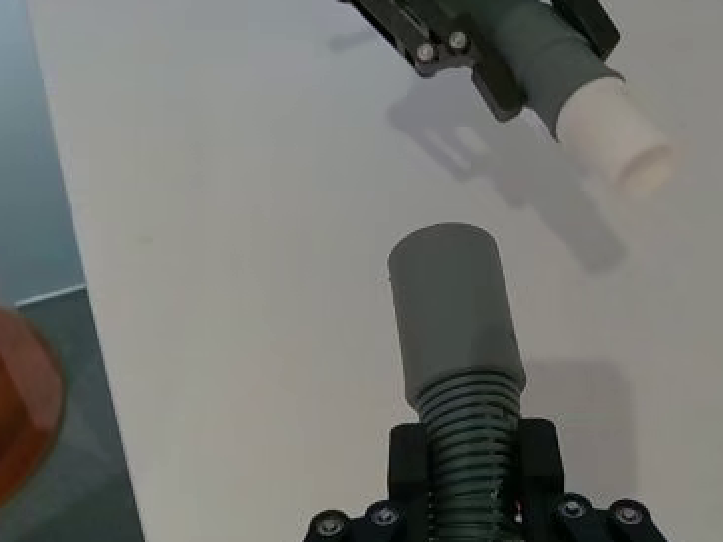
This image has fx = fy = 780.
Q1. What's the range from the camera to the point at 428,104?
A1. Around 420 mm.

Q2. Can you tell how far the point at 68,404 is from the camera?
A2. I'd estimate 1098 mm.

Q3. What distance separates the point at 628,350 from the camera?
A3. Approximately 335 mm.

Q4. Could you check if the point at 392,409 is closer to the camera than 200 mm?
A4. No

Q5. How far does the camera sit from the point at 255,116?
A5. Its depth is about 425 mm.

